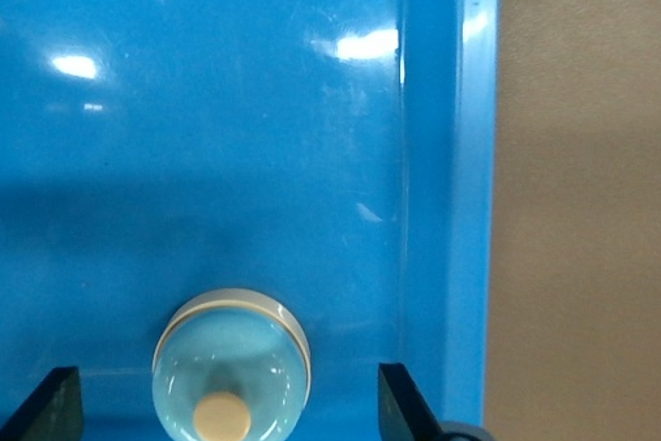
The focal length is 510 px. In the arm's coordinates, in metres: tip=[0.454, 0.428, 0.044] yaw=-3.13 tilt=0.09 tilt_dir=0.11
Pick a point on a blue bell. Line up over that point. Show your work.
Blue bell: pixel (232, 373)
Going straight down, the gripper lands at: (236, 351)
Gap right in the picture ~ -0.001 m
Gap up in the picture ~ -0.007 m
Picture right, in the arm's axes = (cos(yaw), sin(yaw)) = (cos(-3.13), sin(-3.13)) = (-1.000, -0.012)
Picture up, in the arm's axes = (-sin(yaw), cos(yaw)) = (0.012, -1.000)
Move = gap right * picture right + gap up * picture up = -0.001 * (-1.000, -0.012) + (-0.007) * (0.012, -1.000) = (0.001, 0.007) m
New position = tip + move = (0.454, 0.428) + (0.001, 0.007) = (0.455, 0.435) m
Distance to move = sqrt(0.001**2 + 0.007**2) = 0.007 m
Lined up to begin with (within 0.02 m)? 0.007 < 0.02, so yes
